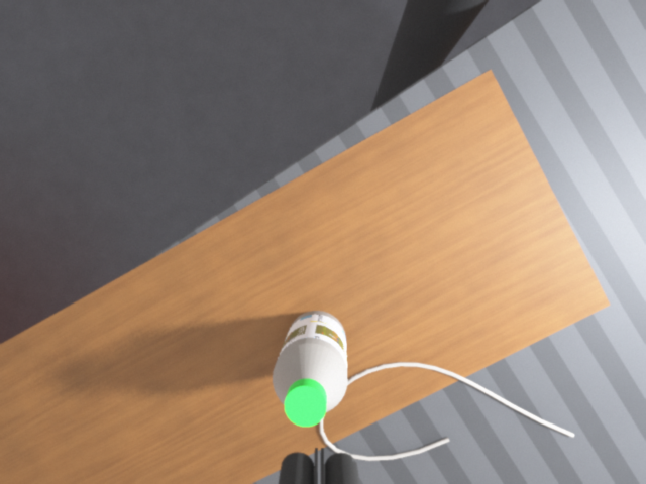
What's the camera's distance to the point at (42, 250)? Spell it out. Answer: one hundred forty centimetres
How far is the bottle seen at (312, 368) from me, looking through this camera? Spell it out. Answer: thirty-two centimetres
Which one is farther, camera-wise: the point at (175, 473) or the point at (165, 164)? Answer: the point at (165, 164)
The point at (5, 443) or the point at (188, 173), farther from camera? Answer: the point at (188, 173)
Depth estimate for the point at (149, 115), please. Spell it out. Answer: one hundred thirty-four centimetres
